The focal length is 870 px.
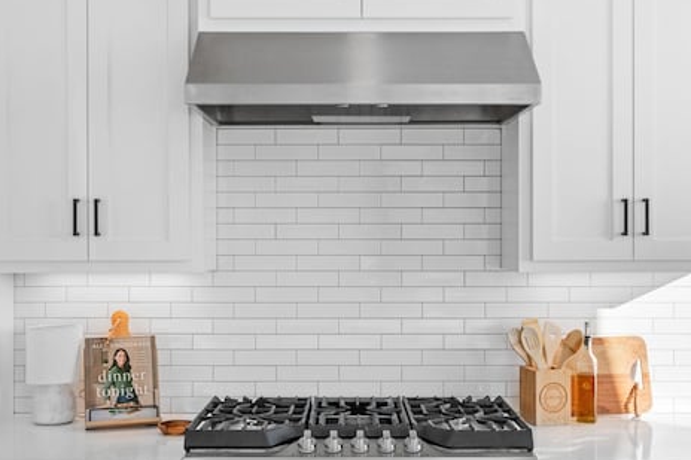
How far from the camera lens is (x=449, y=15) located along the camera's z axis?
8.28 ft

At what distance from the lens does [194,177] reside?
8.40 feet

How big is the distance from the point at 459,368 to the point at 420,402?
0.21 m

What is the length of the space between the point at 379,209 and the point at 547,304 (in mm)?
639

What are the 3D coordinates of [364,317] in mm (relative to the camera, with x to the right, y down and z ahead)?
(62, 292, 2887)

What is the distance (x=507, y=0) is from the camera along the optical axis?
2520 mm

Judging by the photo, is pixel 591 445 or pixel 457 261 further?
pixel 457 261

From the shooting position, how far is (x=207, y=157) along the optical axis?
2.71 metres

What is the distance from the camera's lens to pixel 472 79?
2.37m

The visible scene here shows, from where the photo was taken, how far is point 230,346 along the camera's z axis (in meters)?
2.88

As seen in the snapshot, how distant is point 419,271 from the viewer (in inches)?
114

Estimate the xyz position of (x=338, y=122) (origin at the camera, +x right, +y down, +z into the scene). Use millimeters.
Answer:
(-21, -330, 2708)

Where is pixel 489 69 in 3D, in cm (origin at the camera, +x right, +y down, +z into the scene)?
(39, -44, 239)

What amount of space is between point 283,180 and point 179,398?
0.80 m

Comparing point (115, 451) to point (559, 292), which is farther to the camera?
point (559, 292)

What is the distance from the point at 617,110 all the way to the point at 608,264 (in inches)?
17.4

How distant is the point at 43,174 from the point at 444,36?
1.22 metres

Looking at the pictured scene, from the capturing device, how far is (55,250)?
2538 mm

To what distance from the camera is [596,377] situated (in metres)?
2.77

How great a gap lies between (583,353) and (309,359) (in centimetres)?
88

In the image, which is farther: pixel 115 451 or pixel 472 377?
pixel 472 377
